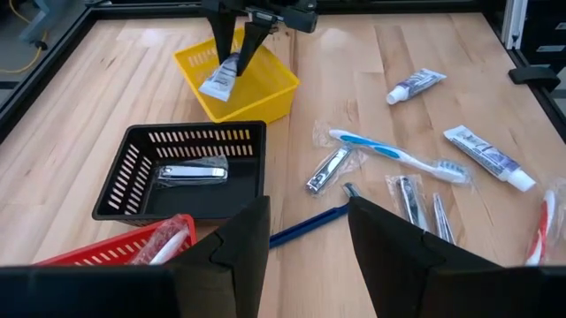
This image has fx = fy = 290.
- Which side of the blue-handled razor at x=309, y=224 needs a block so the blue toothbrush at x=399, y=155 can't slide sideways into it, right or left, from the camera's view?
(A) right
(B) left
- A
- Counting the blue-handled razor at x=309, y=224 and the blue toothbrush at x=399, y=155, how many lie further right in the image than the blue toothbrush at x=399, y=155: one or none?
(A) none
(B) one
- A
